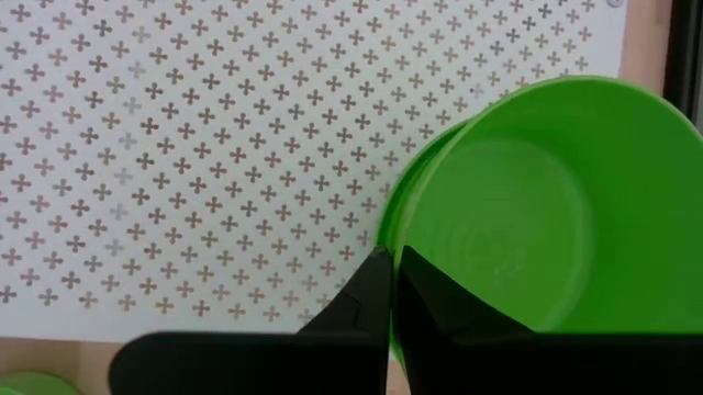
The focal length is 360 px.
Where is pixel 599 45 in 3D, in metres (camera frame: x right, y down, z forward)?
(0.130, -0.082, 0.188)

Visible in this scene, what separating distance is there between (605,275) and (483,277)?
48 millimetres

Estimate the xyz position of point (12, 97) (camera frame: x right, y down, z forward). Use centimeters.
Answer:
(-15.3, -4.5, 15.6)

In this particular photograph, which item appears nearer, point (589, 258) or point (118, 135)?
point (589, 258)

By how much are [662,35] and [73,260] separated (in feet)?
1.716

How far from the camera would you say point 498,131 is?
12.7 centimetres

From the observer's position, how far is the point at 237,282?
171mm

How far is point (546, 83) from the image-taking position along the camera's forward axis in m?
0.103

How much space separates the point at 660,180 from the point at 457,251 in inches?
2.81

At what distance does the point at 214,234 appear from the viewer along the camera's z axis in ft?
0.556

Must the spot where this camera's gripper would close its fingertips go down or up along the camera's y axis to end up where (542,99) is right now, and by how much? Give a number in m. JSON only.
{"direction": "up", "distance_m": 0.050}

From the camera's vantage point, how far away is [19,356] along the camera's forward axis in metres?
0.282

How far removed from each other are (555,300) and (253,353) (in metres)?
0.139

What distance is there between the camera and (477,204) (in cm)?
13.0

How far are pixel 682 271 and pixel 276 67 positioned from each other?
179 millimetres

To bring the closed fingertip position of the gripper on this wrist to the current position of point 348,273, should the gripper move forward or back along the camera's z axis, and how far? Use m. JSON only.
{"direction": "forward", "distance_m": 0.066}

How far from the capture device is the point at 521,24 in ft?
0.595

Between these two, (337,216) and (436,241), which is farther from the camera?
(337,216)

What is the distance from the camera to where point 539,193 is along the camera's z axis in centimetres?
13.4

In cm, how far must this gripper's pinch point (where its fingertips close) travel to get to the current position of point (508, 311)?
6.0

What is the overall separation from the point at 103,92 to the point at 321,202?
112 millimetres

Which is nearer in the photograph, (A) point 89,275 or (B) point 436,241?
(B) point 436,241

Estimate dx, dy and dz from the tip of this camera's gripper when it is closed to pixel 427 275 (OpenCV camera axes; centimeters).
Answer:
(0.6, -0.1, -2.7)

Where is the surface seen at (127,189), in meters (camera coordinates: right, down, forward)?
(-0.106, -0.004, 0.164)

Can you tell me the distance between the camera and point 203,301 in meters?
0.168
